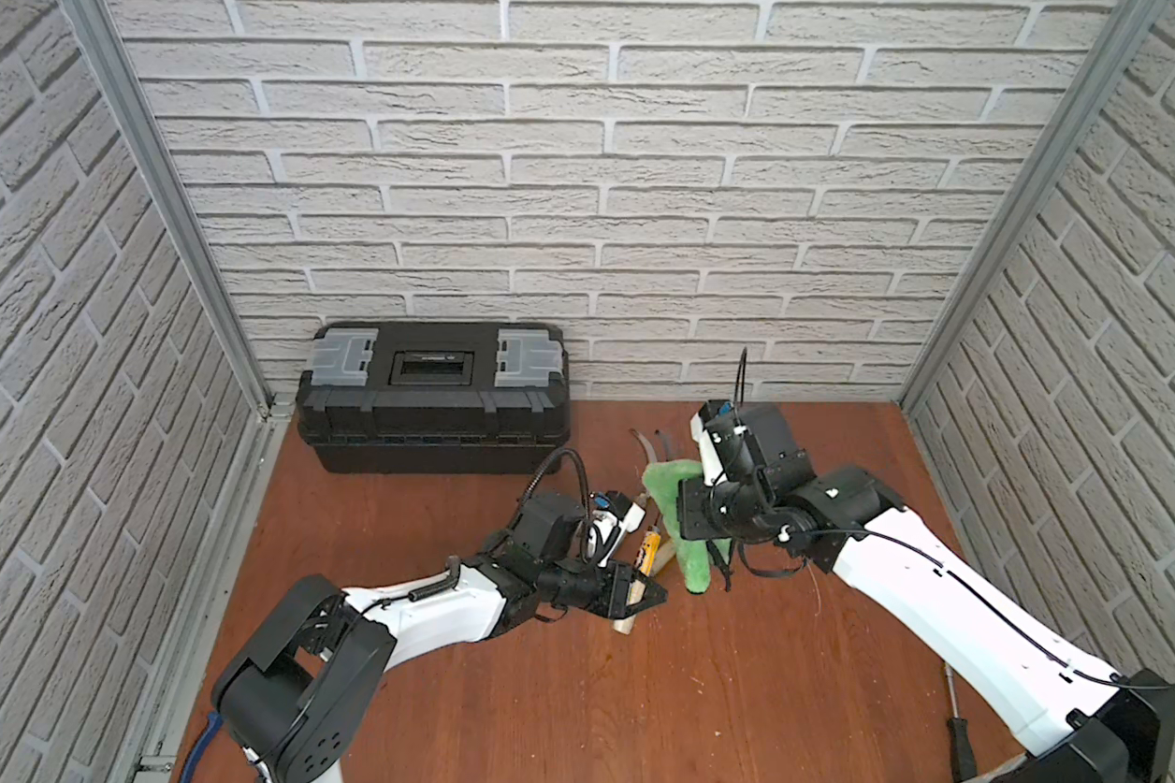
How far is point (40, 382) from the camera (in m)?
0.723
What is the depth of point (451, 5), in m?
0.782
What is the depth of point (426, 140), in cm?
91.3
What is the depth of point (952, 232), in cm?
102.5
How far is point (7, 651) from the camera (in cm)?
68.5
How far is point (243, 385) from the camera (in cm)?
120.5
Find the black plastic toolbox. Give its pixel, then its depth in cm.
(373, 398), 99.6 cm
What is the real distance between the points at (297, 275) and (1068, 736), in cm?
108.4
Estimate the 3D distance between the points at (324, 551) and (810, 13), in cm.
95.4
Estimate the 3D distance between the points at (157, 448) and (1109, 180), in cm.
127.7
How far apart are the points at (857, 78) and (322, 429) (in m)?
0.863
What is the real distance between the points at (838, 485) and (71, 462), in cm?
81.3
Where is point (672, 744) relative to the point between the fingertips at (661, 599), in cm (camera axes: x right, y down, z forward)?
1.5, 18.6, 1.5
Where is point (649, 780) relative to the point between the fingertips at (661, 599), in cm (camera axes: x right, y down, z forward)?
-1.7, 22.1, -1.1
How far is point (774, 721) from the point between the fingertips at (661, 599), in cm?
22.6
